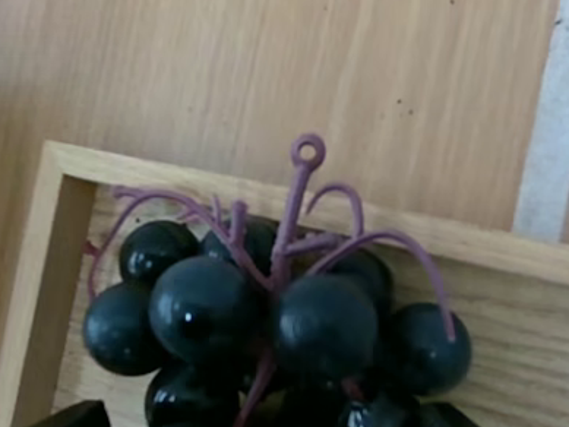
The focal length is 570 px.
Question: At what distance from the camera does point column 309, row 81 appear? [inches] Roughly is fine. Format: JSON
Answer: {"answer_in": 6}

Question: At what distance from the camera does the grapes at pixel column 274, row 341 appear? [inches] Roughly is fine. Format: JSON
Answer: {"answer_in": 4}

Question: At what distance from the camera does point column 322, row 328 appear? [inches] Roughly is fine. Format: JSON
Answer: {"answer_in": 4}

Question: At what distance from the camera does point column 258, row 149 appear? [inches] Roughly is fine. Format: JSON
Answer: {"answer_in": 7}

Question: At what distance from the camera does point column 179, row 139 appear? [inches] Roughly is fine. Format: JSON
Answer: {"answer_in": 7}

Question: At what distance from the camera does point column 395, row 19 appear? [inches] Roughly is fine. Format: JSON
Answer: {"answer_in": 6}

